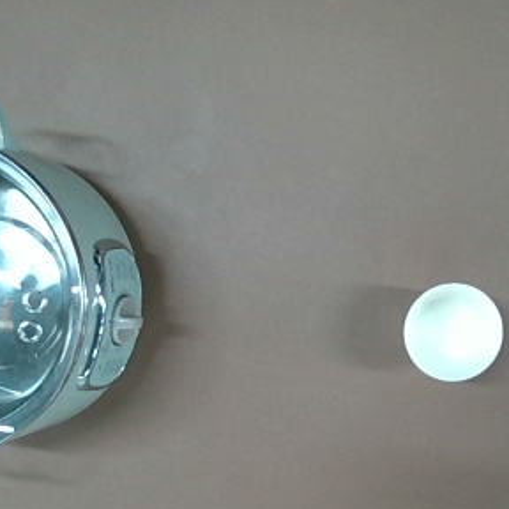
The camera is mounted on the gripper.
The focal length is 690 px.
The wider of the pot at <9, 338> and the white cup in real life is the pot.
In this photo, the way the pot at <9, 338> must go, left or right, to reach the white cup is right.
